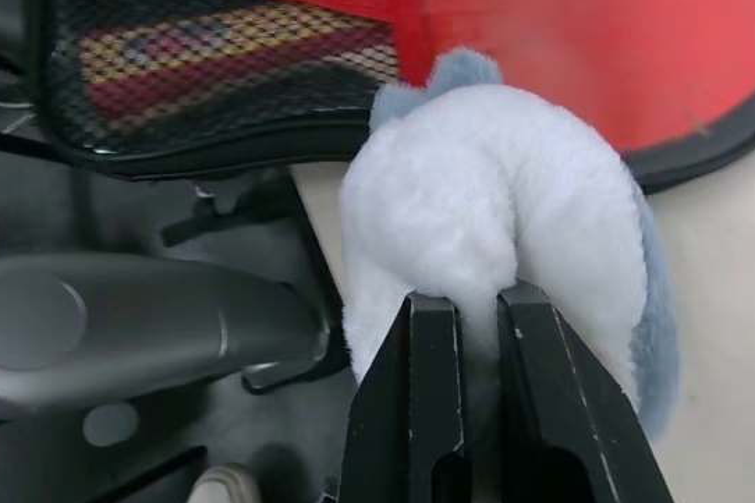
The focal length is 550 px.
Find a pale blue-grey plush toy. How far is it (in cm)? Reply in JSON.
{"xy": [481, 187], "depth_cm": 9.0}
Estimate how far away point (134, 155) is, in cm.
17.6
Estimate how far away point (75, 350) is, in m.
0.318
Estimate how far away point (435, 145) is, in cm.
9.4
